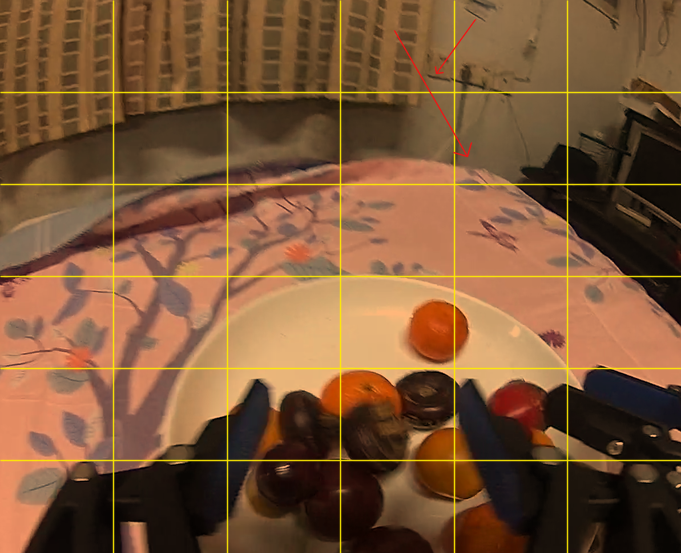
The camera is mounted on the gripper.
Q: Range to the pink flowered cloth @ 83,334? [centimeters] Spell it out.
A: Twenty-four centimetres.
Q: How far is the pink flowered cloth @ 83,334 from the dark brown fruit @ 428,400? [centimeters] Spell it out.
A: Twenty-eight centimetres.
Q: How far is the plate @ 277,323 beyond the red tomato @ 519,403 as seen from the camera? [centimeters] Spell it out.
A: Six centimetres.
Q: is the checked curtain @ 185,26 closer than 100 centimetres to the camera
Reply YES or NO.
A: YES.
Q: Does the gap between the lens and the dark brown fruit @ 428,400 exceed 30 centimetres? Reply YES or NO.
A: NO.
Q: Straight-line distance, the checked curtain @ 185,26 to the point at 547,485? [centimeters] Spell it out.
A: Ninety-two centimetres.
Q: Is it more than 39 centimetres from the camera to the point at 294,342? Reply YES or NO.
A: NO.
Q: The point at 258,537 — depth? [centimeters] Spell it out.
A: Thirteen centimetres.
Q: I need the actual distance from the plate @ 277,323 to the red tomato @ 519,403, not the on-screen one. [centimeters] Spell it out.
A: Seventeen centimetres.
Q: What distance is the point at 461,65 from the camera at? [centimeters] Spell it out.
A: Ninety-two centimetres.
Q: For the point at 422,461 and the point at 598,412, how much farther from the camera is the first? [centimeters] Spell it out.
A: Six centimetres.
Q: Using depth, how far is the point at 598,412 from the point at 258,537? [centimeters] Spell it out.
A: Sixteen centimetres.
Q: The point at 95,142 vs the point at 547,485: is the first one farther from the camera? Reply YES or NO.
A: YES.
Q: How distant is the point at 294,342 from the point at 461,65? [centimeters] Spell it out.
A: One hundred seven centimetres.
